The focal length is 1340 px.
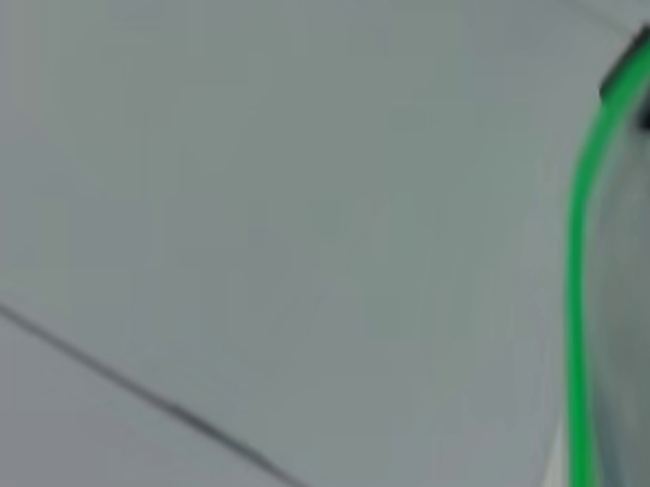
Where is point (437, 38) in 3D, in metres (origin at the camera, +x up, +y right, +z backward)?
(0.115, 0.063, -0.751)

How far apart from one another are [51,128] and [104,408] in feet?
0.45

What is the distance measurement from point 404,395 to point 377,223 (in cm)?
9.0

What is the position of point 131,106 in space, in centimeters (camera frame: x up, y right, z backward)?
(6.6, -9.4, -64.3)

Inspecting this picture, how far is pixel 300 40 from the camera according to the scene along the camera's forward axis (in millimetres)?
707

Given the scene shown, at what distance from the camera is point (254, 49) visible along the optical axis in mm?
691

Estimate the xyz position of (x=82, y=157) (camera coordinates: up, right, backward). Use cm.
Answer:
(4.0, -11.3, -61.9)

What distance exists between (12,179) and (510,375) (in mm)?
261

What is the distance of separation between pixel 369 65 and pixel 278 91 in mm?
62

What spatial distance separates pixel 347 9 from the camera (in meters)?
0.73

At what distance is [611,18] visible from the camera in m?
0.82

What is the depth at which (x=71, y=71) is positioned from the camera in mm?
636

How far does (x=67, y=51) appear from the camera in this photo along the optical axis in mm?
640

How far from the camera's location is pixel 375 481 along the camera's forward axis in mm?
614

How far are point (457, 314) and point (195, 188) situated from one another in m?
0.15

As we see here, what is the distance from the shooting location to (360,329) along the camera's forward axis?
646 millimetres

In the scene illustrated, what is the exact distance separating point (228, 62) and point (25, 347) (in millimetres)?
193

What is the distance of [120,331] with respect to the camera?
590 millimetres
